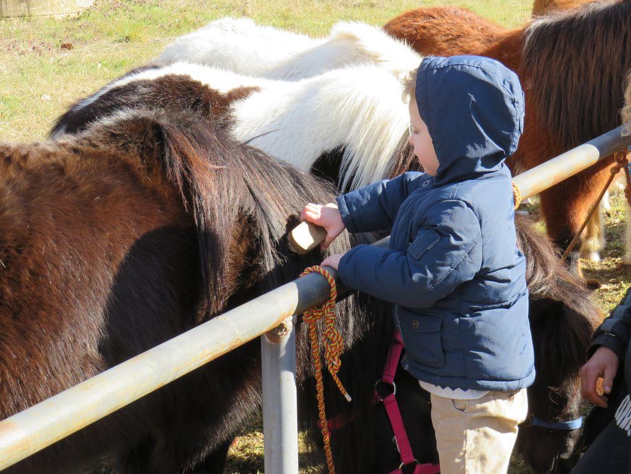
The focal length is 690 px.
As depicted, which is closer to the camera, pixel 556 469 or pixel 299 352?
pixel 299 352

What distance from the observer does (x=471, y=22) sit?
4769 millimetres

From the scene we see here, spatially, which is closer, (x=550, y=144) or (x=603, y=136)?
(x=603, y=136)

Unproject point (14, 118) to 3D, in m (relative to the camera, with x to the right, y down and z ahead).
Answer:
(-2.88, -1.13, 6.63)

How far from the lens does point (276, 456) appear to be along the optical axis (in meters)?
1.36

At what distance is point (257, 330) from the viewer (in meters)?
1.21

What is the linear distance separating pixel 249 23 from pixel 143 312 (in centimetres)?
397

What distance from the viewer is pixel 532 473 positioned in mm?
2272

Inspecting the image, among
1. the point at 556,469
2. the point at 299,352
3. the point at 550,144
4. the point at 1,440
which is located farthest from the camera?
the point at 550,144

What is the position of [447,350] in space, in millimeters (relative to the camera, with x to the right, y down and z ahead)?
(301, 259, 1562)

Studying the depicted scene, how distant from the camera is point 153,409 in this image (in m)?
1.85

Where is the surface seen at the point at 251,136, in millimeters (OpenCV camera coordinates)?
(-293, -461, 3159)

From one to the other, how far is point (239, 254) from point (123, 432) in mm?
552

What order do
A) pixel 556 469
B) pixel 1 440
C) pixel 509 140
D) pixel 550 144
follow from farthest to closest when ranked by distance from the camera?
pixel 550 144, pixel 556 469, pixel 509 140, pixel 1 440

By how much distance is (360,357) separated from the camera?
1.91 meters

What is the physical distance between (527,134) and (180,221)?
8.35 feet

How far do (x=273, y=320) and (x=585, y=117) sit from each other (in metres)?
2.84

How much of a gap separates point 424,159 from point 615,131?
1162mm

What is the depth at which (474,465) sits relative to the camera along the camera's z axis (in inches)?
64.2

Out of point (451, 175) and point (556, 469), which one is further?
point (556, 469)

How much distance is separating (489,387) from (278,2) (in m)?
11.1

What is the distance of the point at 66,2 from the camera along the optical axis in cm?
1069

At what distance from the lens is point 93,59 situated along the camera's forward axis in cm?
872
